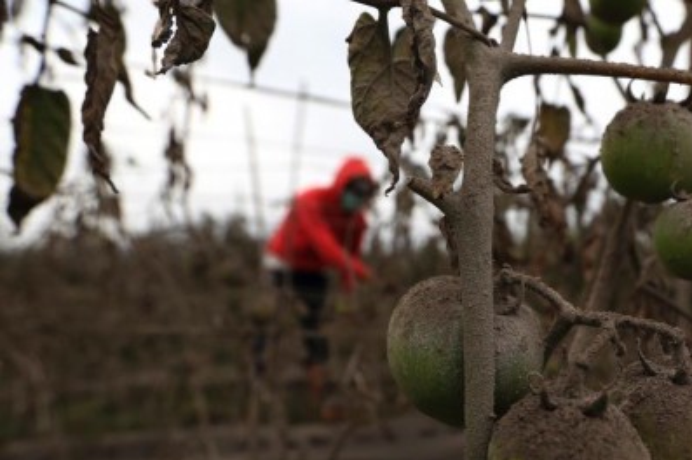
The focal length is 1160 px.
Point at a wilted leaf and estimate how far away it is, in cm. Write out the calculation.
Location: (387, 82)
Endpoints: (384, 13), (393, 187)
Apparent span = sqrt((393 - 384)^2 + (187 - 13)^2) = 174 px
Actual span ≈ 6.8 cm
Distance from the camera = focal length * actual span / apparent span = 1160 * 6.8 / 174 = 45.3 cm
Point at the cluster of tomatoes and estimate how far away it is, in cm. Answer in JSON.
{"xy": [572, 432], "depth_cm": 42.8}
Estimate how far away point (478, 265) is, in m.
0.439
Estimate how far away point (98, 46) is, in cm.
52.1
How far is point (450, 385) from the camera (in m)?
0.467
